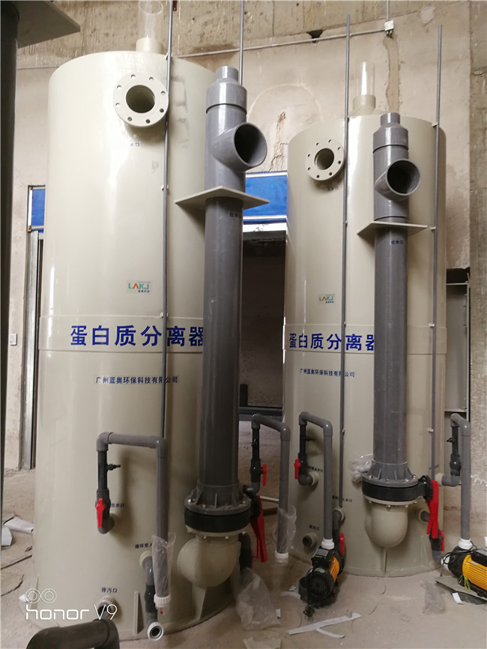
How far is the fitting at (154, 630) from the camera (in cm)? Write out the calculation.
Edges: (155, 621), (155, 641)
Physical size ≈ 9.4 cm
Apparent size = 641 − 621 = 20 px
Focal length ≈ 510 px
Distance = focal length × physical size / apparent size = 510 × 9.4 / 20 = 239.7 cm
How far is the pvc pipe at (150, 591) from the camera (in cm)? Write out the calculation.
Edges: (147, 555), (151, 623)
Physical size ≈ 33.3 cm
Apparent size = √((151 − 147)² + (623 − 555)²) = 68 px
Distance = focal length × physical size / apparent size = 510 × 33.3 / 68 = 249.8 cm
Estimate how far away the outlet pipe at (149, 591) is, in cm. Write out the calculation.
Edges: (146, 554), (151, 623)
Physical size ≈ 33.9 cm
Apparent size = √((151 − 146)² + (623 − 554)²) = 69 px
Distance = focal length × physical size / apparent size = 510 × 33.9 / 69 = 250.6 cm
